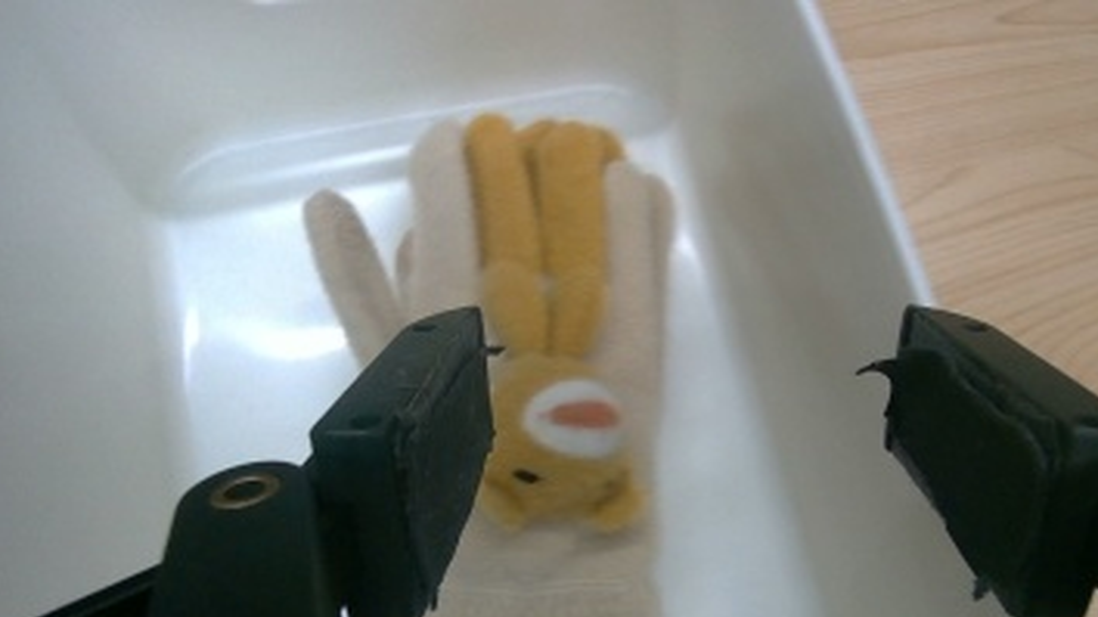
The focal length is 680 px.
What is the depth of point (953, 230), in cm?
25.5
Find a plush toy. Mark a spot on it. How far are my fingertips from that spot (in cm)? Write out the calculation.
Where the fingertips would meet: at (675, 343), depth ≈ 10.8 cm
Plush toy: at (556, 469), depth ≈ 17.5 cm
Ahead = object depth - fingertip depth = 17.5 - 10.8 = 6.7 cm
Right of the fingertips ≈ -2.8 cm
Down from the fingertips ≈ 3.0 cm
Straight-line distance = sqrt(ahead^2 + right^2 + down^2) = sqrt(6.7^2 + (-2.8)^2 + 3.0^2) = 7.9 cm
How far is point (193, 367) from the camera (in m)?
0.213
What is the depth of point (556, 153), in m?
0.206
